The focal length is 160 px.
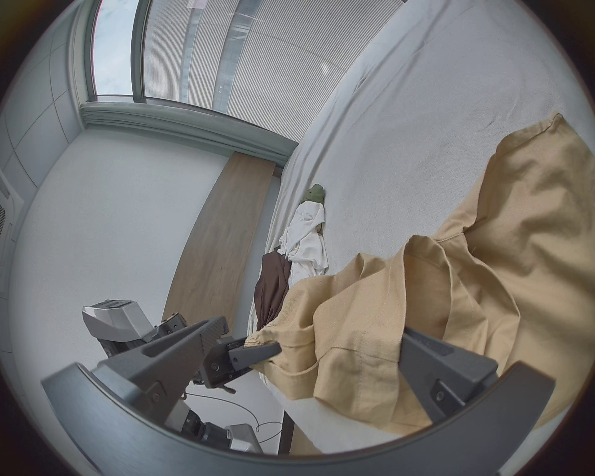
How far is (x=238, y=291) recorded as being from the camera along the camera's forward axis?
2.814 feet

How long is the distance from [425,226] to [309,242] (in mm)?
253

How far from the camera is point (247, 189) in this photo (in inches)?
45.04

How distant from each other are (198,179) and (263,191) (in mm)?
528

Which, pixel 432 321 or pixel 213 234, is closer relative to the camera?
pixel 432 321

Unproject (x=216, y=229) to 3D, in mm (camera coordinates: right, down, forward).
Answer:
(-505, -57, 952)

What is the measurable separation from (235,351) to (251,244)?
0.863m

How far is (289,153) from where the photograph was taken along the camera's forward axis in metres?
1.245

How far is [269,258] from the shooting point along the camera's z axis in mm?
592

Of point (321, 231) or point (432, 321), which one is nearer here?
point (432, 321)

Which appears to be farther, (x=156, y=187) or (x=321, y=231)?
(x=156, y=187)

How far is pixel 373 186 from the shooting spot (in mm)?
269

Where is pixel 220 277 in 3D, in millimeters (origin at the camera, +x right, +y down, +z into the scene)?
(-433, 224, 852)

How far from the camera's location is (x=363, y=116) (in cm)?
34.7

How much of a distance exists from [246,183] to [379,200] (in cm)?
110.7

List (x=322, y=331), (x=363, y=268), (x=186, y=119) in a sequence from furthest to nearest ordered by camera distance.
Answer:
(x=186, y=119)
(x=363, y=268)
(x=322, y=331)

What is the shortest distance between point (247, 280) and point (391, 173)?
88.2 centimetres

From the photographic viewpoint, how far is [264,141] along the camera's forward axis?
3.737ft

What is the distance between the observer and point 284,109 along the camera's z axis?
1020 millimetres

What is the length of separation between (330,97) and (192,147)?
122.3 centimetres

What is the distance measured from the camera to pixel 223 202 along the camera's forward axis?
1039 millimetres

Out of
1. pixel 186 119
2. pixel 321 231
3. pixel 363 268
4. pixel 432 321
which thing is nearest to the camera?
pixel 432 321

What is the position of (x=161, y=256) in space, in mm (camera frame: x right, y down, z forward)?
(-820, 110, 792)
